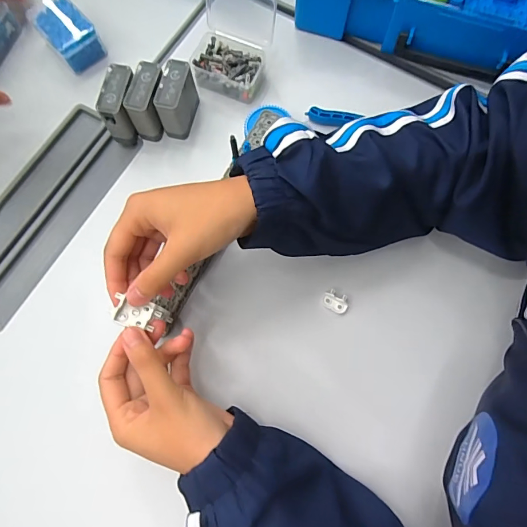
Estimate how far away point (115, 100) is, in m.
0.377
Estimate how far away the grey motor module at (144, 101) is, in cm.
39.1
